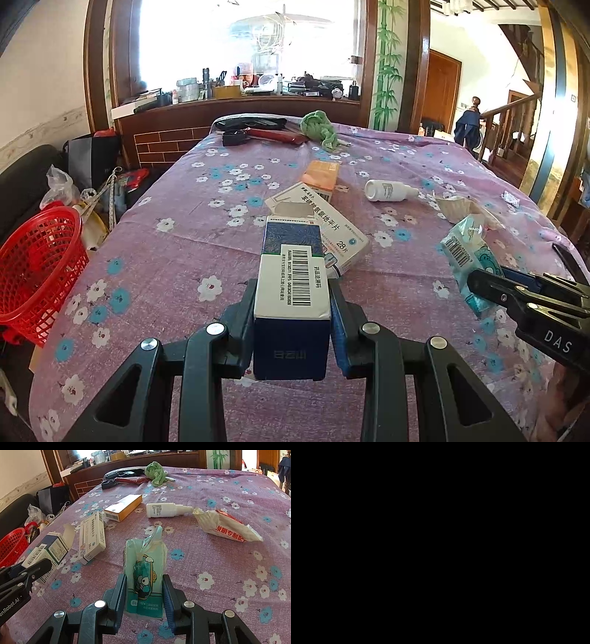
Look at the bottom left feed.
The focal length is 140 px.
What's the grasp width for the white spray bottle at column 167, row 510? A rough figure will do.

Approximately 0.03 m

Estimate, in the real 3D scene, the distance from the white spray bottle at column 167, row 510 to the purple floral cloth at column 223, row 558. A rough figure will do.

Approximately 0.15 m

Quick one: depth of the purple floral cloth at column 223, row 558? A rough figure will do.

Approximately 0.17 m

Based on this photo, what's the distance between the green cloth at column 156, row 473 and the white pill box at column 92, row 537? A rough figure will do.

Approximately 0.38 m

